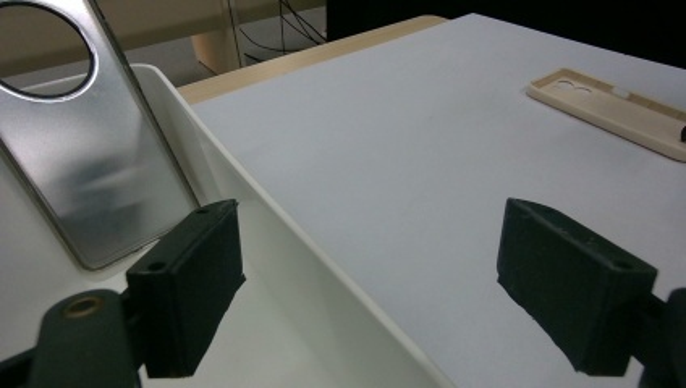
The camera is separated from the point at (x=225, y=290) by 3.5 inches.
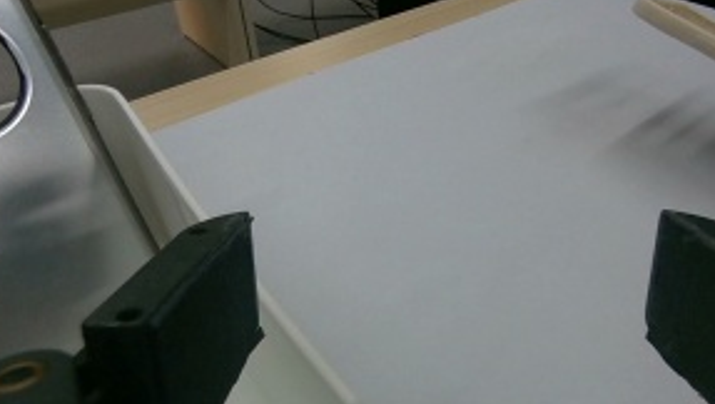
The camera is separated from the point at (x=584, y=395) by 8.8 inches.
